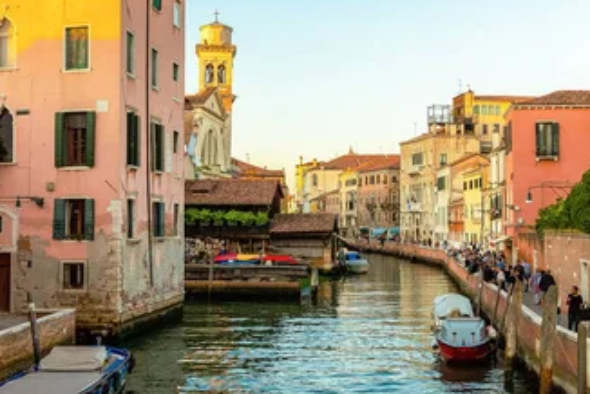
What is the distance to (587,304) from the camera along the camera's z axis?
72.5 ft

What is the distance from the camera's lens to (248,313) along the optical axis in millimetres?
35186

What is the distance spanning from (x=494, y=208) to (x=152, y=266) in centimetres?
2752

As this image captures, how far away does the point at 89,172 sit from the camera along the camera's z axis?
25881mm

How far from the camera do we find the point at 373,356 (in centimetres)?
2465

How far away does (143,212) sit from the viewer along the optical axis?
28.3m

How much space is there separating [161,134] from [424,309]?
1361 cm

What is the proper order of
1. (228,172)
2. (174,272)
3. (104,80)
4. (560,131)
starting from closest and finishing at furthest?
(104,80) < (174,272) < (560,131) < (228,172)

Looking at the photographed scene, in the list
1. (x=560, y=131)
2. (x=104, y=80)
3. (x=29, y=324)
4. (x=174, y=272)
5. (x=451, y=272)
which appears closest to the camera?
(x=29, y=324)

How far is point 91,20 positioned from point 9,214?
6.29 metres

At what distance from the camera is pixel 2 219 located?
26.3 meters

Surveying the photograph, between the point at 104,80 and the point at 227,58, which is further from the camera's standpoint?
the point at 227,58

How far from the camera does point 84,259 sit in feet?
84.6

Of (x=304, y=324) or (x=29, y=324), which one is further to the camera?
(x=304, y=324)

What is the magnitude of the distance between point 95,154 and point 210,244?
2257cm

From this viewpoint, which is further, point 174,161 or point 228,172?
point 228,172

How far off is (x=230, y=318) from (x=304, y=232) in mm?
19677

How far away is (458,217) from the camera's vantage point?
2847 inches

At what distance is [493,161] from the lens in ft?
177

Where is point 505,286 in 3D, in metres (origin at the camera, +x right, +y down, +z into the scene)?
(7.47, 3.18, 32.67)

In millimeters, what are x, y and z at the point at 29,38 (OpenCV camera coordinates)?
(-8034, -4801, 26409)

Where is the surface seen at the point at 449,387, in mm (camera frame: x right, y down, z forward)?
(3425, 4251, 20407)

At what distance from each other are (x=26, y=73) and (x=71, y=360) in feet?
40.8
